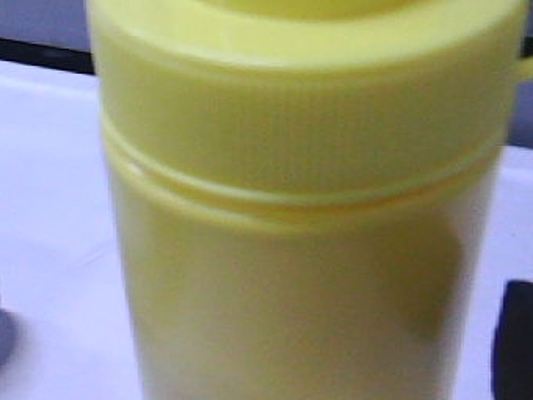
Find the offset of the bottle seen at <309, 30> from the fingertip point, expressed in the gripper frame.
Right 5 mm / up 51 mm / back 11 mm
